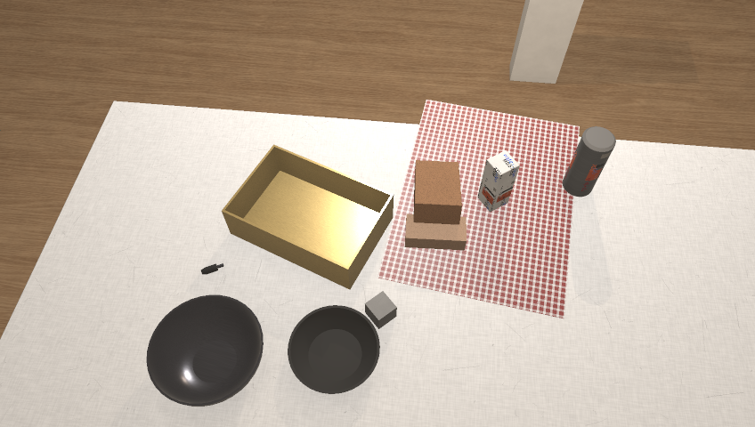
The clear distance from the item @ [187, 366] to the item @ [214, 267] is 0.080 meters.
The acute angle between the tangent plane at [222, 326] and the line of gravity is 51 degrees.
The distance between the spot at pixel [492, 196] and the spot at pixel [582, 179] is 0.157 meters.
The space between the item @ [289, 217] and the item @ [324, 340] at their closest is 0.042 meters.
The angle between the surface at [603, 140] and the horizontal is 0 degrees.
